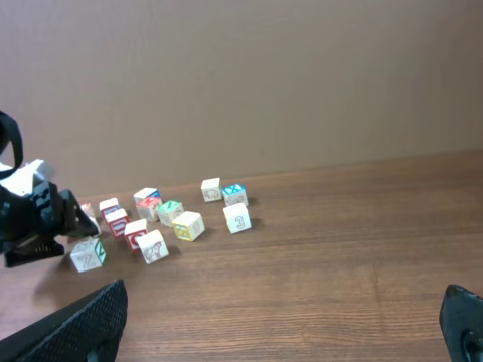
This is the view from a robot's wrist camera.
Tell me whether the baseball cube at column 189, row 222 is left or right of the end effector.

left

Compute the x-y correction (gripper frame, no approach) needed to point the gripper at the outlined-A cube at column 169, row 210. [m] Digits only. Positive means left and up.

0.179, -0.180

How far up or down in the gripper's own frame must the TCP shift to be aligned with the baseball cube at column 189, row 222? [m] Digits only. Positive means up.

-0.176

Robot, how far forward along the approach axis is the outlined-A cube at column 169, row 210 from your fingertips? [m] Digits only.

0.365

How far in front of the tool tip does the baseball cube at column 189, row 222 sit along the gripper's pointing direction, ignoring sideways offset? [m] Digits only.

0.323

